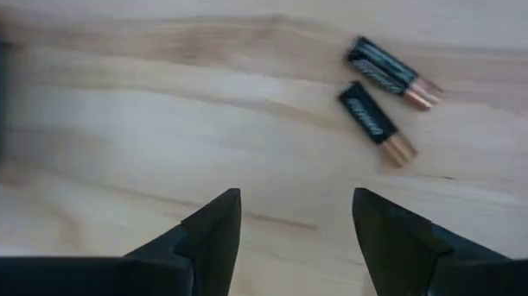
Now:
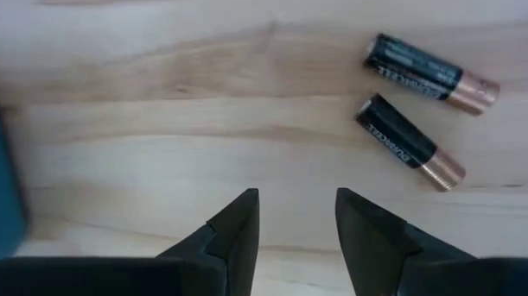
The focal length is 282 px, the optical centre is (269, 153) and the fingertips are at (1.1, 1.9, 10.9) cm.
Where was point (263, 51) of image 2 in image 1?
[265, 36]
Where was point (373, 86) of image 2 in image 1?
[351, 77]
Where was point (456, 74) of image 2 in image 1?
[413, 75]
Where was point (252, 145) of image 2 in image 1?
[243, 114]
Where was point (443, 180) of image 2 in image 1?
[399, 159]
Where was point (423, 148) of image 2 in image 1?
[386, 127]
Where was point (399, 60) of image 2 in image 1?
[373, 58]
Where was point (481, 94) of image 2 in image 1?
[429, 94]
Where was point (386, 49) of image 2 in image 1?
[364, 49]
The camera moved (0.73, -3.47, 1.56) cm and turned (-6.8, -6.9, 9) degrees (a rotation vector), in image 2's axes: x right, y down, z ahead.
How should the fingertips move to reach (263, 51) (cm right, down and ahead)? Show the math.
Same point in image 1: (265, 36)
Lens distortion: small
Without the rotation = (265, 36) rotated by (6.8, 6.9, -9) degrees = (278, -6)
Parallax in y = -6 - 51 = -57 px
Pixels from centre = -6 - 153 = -159 px
Depth = (focal length * move down - pixels from centre * move ahead) / parallax = (282 * (-3.47) - (-159) * 1.56) / (-57) = (-978.54 - (-248.04)) / (-57) = -730.5 / (-57) = 12.8 cm
Right of the camera = (x - centre x) * depth / focal length = (263 - 269) * 12.8 / 282 = -0.3 cm
Down from the camera = (y - centre y) * depth / focal length = (51 - 153) * 12.8 / 282 = -4.6 cm
Offset = (right, down, depth) - fingertips = (-0.3, -4.6, 12.8) - (1.1, 1.9, 10.9) = (-1.4, -6.5, 1.9) cm
Would the fingertips close on that exact spot? no
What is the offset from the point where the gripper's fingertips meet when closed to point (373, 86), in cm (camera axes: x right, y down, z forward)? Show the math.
Same point in image 1: (351, 77)
Lens distortion: small
Without the rotation = (351, 77) rotated by (6.8, 6.9, -9) degrees = (377, 20)
Parallax in y = 20 - 86 = -66 px
Pixels from centre = 20 - 153 = -133 px
Depth = (focal length * move down - pixels from centre * move ahead) / parallax = (282 * (-3.47) - (-133) * 1.56) / (-66) = (-978.54 - (-207.48)) / (-66) = -771.06 / (-66) = 11.7 cm
Right of the camera = (x - centre x) * depth / focal length = (373 - 269) * 11.7 / 282 = 4.3 cm
Down from the camera = (y - centre y) * depth / focal length = (86 - 153) * 11.7 / 282 = -2.8 cm
Offset = (right, down, depth) - fingertips = (4.3, -2.8, 11.7) - (1.1, 1.9, 10.9) = (3.2, -4.7, 0.8) cm
Would the fingertips close on that exact spot? no
